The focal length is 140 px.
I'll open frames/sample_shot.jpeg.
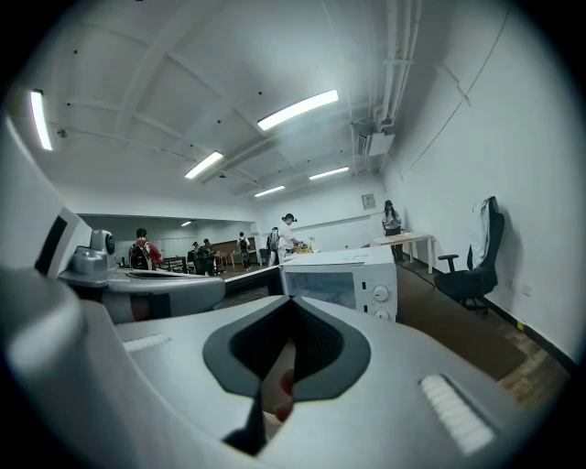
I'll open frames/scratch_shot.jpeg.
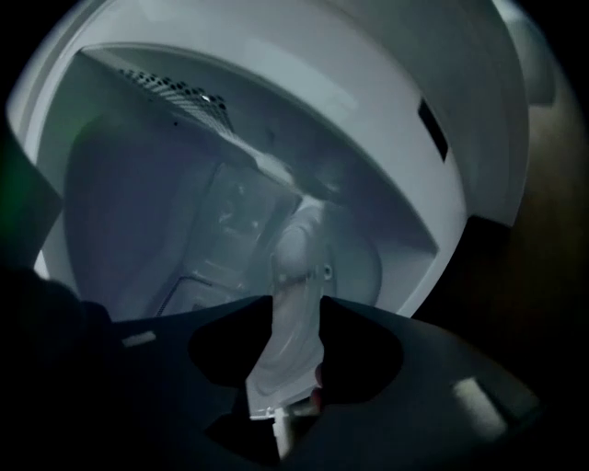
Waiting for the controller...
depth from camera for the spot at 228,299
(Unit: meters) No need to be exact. about 0.3 metres
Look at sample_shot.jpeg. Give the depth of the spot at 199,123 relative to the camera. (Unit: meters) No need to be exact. about 2.1 metres
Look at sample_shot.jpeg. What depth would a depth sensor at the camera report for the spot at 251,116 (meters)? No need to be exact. about 2.3 metres
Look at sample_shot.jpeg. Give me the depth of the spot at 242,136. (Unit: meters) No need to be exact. about 2.9 metres
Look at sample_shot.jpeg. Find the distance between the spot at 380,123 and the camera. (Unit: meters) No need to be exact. about 1.9 metres
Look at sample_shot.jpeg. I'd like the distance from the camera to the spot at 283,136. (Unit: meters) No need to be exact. about 2.9 metres
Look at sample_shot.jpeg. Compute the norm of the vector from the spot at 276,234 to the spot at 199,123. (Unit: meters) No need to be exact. about 3.0 metres
